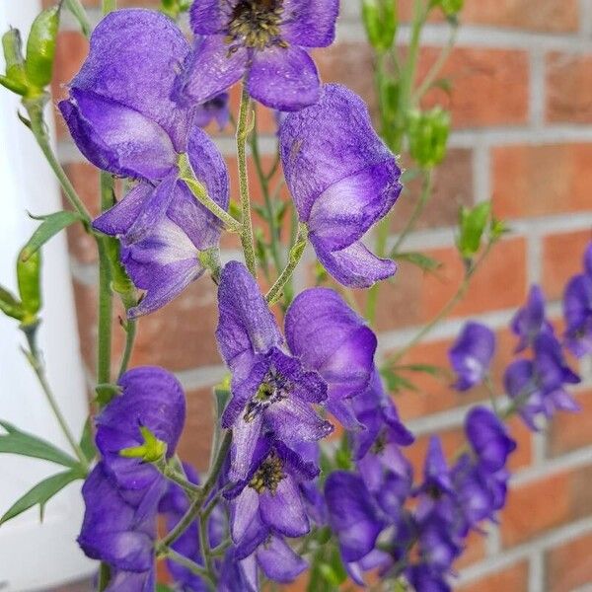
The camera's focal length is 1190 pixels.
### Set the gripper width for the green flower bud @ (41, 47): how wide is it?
4mm

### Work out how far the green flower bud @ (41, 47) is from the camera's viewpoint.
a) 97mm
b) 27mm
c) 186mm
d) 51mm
c) 186mm

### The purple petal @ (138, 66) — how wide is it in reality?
17mm

